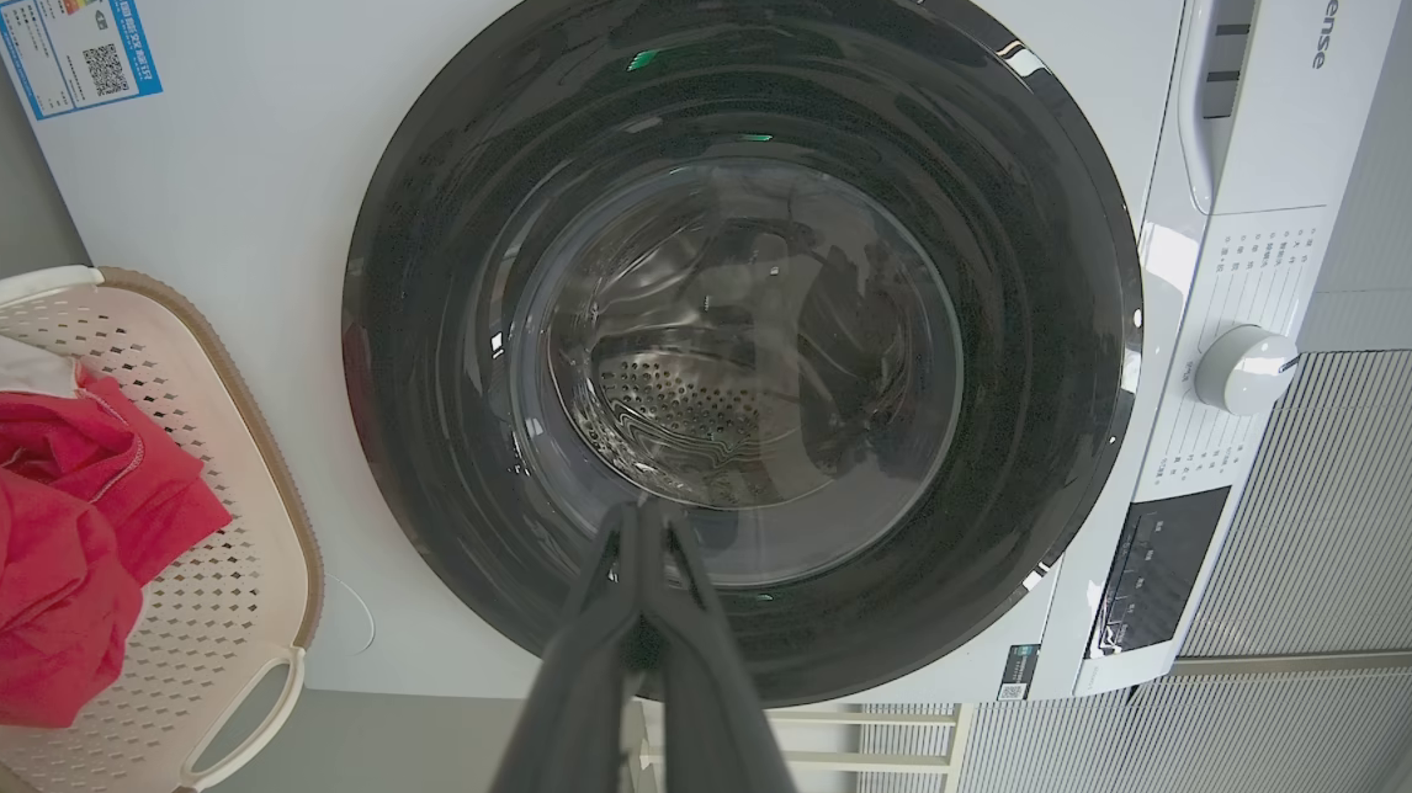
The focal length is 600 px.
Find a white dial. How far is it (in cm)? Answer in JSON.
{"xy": [1245, 370], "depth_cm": 33.3}
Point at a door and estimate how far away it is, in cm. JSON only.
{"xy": [732, 336], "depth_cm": 40.4}
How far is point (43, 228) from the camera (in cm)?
37.9
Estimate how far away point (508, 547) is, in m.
0.407
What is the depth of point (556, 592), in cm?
42.0
